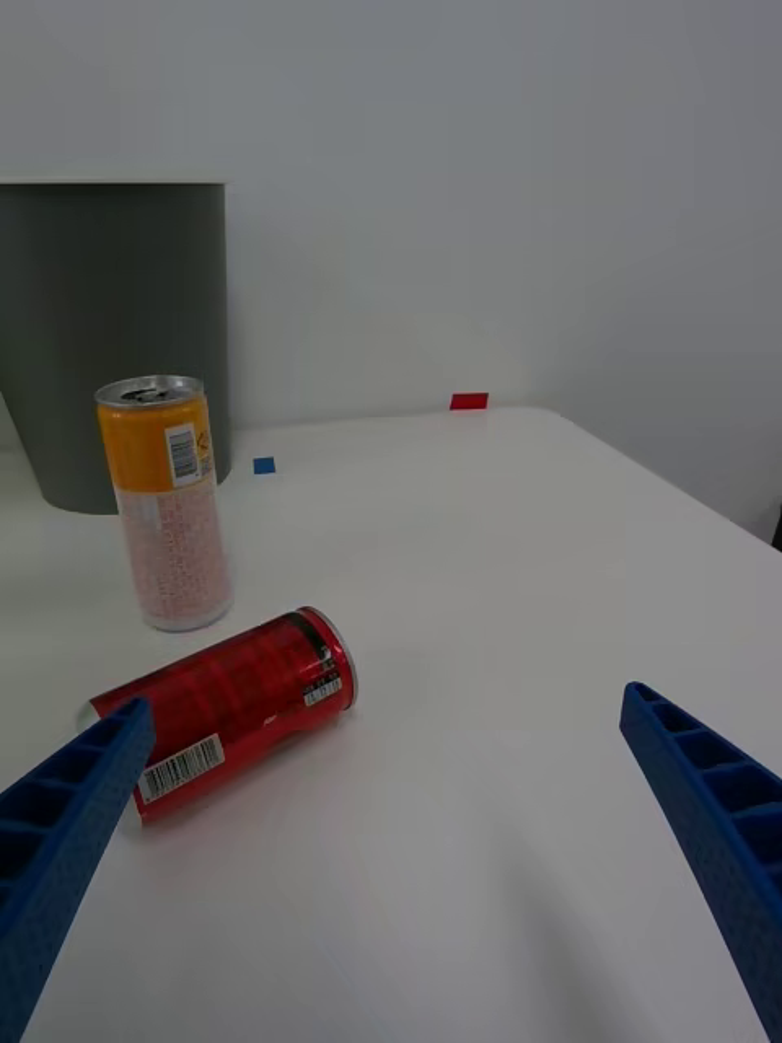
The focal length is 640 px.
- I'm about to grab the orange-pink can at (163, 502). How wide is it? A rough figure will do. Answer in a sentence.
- It's about 49 mm across.
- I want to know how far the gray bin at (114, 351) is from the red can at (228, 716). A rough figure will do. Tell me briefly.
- Roughly 293 mm.
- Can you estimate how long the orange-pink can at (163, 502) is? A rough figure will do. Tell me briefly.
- Looks like 139 mm.
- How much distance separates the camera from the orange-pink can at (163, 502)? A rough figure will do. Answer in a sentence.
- The orange-pink can at (163, 502) sits about 320 mm away.
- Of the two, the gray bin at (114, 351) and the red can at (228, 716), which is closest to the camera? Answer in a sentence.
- The red can is the nearer one.
